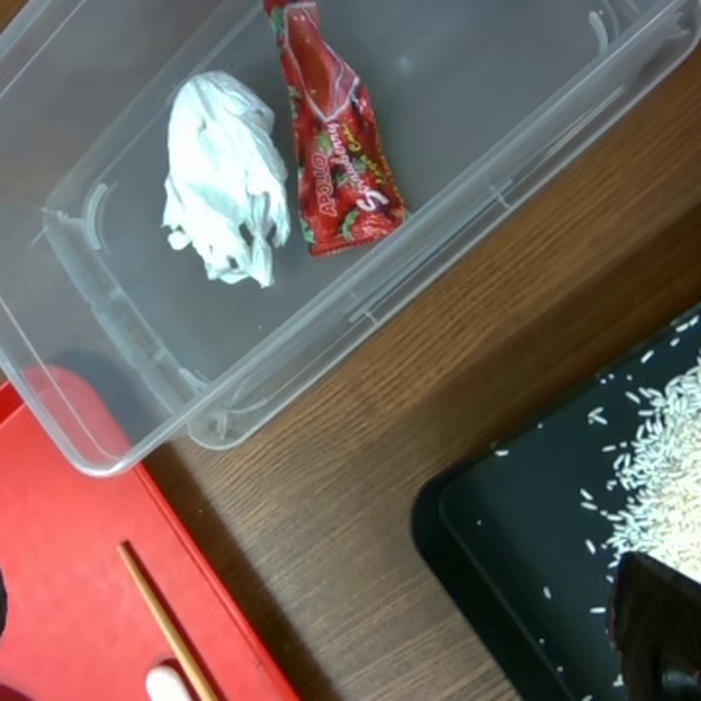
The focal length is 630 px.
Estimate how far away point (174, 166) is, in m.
0.324
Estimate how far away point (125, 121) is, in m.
0.358
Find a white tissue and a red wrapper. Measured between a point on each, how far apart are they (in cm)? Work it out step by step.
White tissue: pixel (226, 168), depth: about 31.6 cm
Red wrapper: pixel (353, 211), depth: about 30.3 cm
Gap across the image: about 6.7 cm
Depth gap = 31.6 - 30.3 = 1.3 cm
Total distance = sqrt(gap across the image^2 + depth gap^2) = sqrt(6.7^2 + 1.3^2) = 6.8 cm
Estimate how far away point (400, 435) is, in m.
0.323
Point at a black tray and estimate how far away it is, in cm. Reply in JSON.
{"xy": [503, 526], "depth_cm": 30.6}
